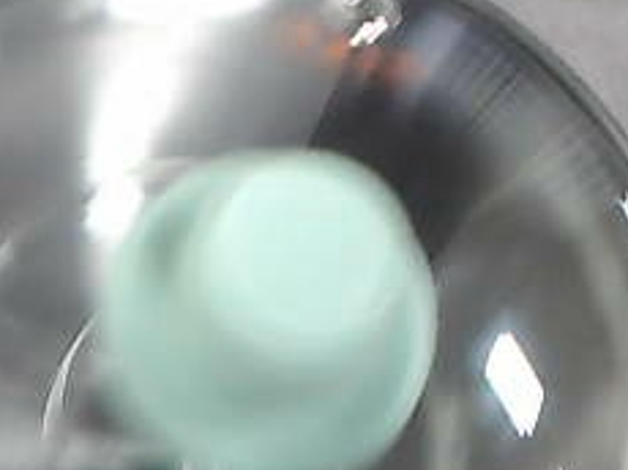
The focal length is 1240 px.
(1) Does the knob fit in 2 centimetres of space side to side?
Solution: no
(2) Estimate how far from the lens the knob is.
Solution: approx. 15.7 centimetres
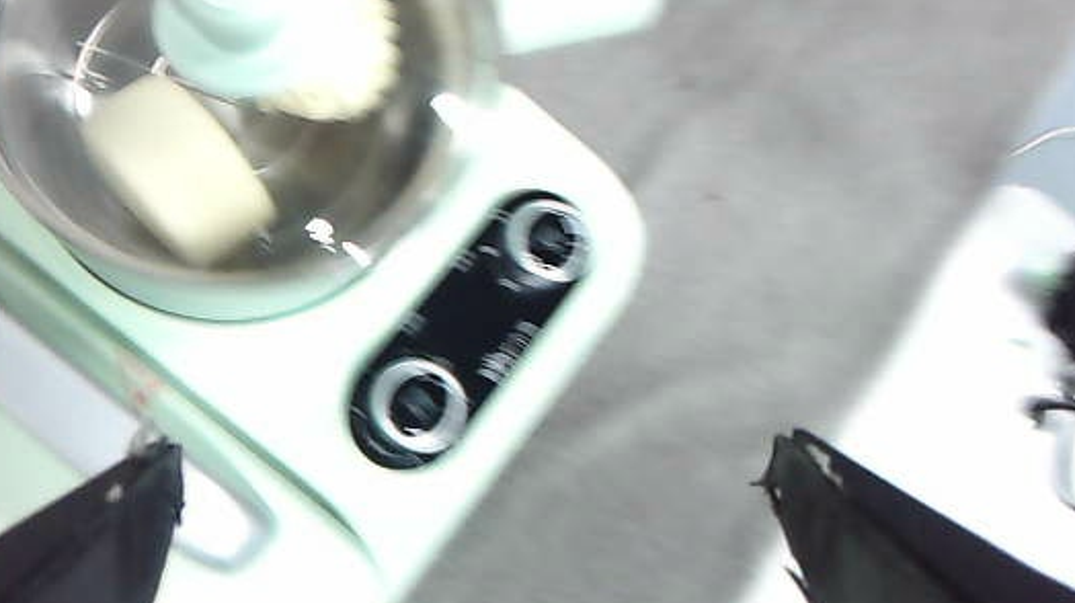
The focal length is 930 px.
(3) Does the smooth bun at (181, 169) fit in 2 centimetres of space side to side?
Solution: no
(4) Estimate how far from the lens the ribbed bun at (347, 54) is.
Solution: approx. 31.8 centimetres
